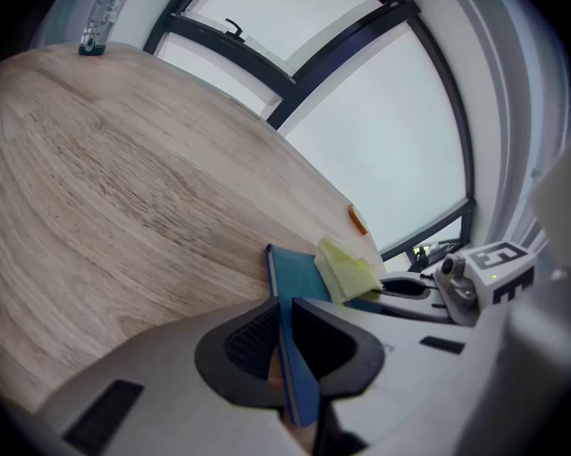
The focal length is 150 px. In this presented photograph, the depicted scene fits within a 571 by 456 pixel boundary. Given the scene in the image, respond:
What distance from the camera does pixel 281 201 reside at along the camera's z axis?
203 mm

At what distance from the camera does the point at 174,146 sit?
0.387ft

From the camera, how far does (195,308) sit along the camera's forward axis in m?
0.071

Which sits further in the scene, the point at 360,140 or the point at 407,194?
the point at 407,194

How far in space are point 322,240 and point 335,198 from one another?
343 mm

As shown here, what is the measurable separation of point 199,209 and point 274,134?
415mm

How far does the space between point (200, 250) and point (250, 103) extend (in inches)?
34.50

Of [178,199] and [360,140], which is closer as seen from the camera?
[178,199]

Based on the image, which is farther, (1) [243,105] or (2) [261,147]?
(1) [243,105]

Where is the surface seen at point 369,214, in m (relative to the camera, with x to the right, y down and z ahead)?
(0.715, -0.114, 1.142)

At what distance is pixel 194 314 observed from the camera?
6.8 cm

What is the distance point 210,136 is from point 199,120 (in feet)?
0.152

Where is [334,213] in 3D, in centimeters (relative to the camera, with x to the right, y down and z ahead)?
(12.5, -3.7, 36.0)

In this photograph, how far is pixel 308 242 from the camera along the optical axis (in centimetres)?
19.4

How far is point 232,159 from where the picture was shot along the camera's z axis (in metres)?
0.177

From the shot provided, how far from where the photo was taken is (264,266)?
0.123 meters

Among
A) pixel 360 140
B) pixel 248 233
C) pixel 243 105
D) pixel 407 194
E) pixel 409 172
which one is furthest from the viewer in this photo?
pixel 407 194

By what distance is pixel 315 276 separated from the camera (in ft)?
0.478

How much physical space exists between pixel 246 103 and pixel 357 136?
0.659 meters

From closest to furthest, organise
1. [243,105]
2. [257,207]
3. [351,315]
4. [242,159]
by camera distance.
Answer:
[351,315] → [257,207] → [242,159] → [243,105]

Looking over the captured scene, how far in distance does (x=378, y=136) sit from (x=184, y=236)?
1.062 m

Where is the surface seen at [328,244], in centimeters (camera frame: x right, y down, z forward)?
(4.7, 1.8, 15.8)

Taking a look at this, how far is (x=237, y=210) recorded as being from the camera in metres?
0.137
